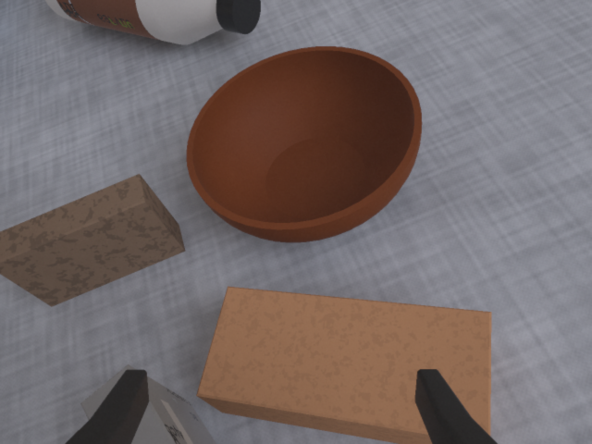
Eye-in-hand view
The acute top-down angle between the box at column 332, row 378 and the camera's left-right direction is 12°.
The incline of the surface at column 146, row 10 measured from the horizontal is 70°.
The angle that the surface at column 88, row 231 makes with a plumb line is 1°.
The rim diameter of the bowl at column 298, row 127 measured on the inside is 107 mm.
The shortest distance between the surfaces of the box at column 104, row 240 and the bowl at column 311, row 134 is 21 mm.
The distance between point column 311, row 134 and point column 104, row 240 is 125 mm.
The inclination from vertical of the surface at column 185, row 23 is 1°.
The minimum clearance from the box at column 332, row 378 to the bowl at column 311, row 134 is 24 mm.
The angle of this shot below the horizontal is 55°.
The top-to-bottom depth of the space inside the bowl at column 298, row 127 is 39 mm.
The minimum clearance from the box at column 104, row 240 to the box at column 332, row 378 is 53 mm.
